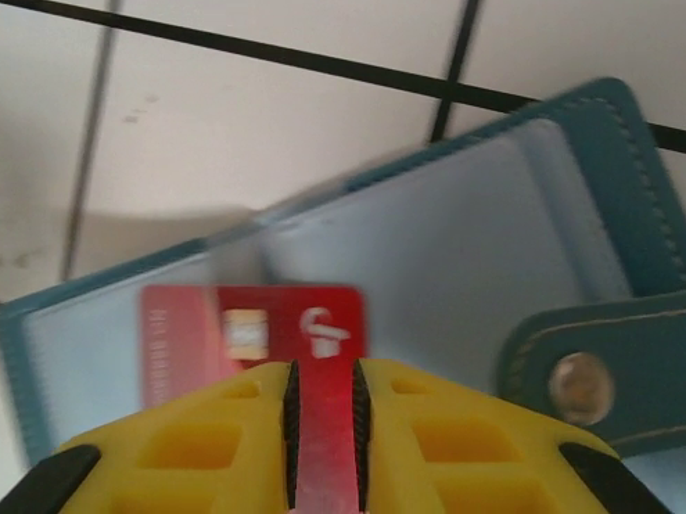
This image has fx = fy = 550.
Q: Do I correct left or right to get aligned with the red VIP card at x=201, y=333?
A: left
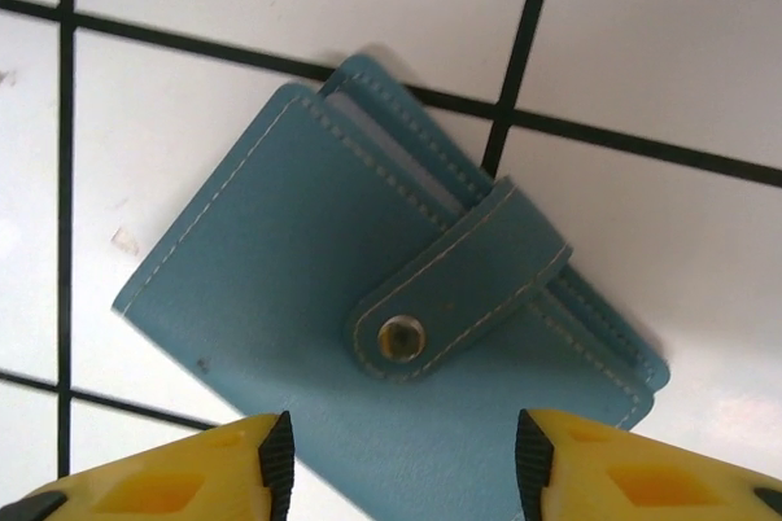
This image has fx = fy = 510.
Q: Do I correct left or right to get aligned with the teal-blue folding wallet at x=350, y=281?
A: left
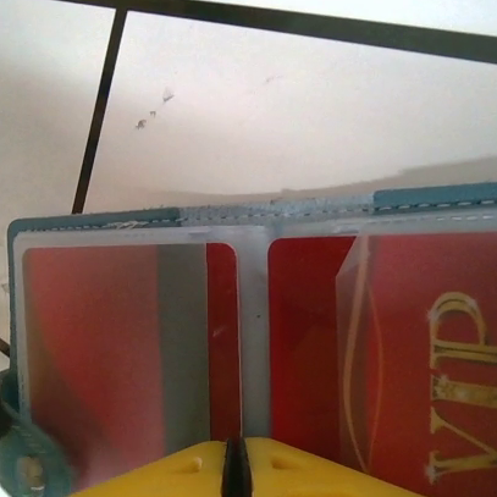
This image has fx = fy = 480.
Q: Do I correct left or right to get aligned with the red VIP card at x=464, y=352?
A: right
